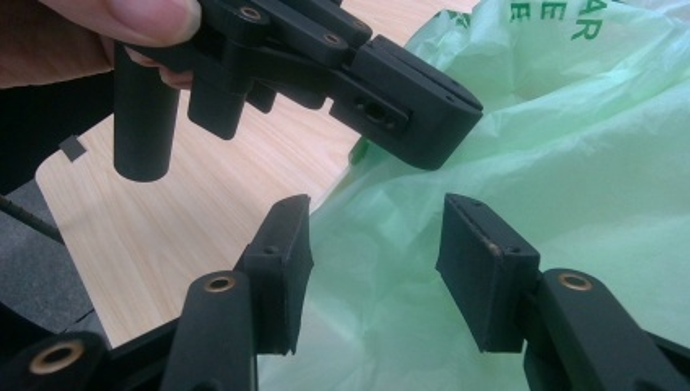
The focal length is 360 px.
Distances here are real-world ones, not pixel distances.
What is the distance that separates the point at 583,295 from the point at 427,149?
0.06 metres

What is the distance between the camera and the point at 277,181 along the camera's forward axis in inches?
13.33

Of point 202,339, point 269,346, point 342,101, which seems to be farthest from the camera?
point 342,101

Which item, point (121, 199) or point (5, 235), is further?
point (5, 235)

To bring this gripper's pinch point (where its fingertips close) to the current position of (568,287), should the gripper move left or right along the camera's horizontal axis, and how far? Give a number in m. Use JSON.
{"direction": "right", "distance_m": 0.031}

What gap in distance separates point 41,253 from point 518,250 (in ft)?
5.17

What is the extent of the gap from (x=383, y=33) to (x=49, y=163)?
0.43 metres

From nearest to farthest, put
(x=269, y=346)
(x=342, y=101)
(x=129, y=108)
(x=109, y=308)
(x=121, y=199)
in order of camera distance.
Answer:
(x=269, y=346) < (x=342, y=101) < (x=129, y=108) < (x=109, y=308) < (x=121, y=199)

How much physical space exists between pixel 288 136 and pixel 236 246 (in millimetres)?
128

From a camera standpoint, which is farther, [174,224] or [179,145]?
[179,145]

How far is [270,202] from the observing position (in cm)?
32.7

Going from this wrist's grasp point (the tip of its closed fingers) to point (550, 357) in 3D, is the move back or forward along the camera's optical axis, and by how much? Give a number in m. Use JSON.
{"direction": "back", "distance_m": 0.050}

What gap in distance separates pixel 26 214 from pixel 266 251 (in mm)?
405

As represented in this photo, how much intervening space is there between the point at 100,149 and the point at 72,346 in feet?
1.47

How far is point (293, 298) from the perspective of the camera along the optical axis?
78mm

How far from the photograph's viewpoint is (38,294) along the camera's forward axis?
112.1cm

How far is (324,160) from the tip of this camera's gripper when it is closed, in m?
0.23

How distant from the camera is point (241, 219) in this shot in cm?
32.3

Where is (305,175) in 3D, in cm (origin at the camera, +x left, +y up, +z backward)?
(3.8, 2.0, -33.6)

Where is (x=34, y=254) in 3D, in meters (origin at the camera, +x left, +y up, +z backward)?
(1.065, -0.203, -1.206)

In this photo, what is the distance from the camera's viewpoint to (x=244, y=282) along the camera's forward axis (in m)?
0.07

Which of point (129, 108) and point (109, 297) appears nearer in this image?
point (129, 108)

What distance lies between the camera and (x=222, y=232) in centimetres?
32.0

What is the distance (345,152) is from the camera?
1.121 ft

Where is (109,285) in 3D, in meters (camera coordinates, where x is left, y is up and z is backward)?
(0.209, -0.080, -0.312)

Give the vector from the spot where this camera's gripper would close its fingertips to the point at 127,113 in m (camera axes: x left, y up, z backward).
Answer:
(0.109, 0.045, -0.050)

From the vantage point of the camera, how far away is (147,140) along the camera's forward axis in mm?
175
